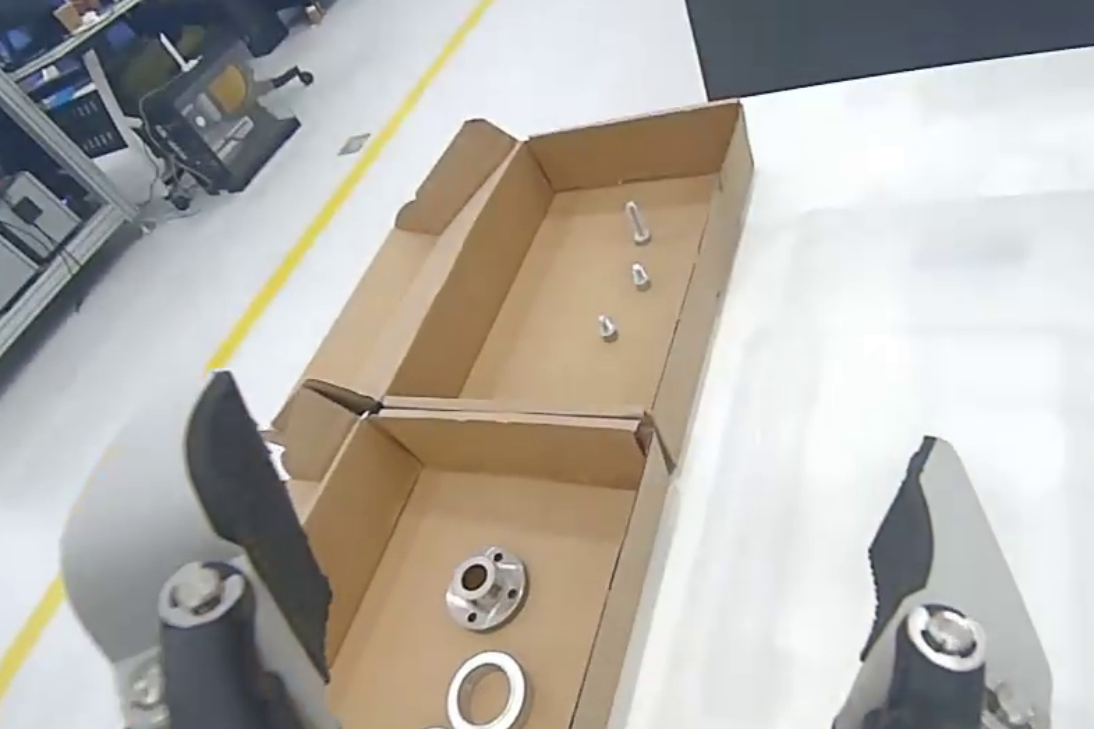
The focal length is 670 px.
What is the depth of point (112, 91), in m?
2.694
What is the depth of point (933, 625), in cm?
8.0
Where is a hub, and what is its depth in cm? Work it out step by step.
Position in the image: (489, 588)
Edges: (468, 628), (506, 552)
Size in the image = √((506 - 468)² + (628 - 552)²) = 85 px
Physical size ≈ 5.3 cm
Distance = focal length × physical size / size in the image = 670 × 5.3 / 85 = 41.8 cm
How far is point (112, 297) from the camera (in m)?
2.613
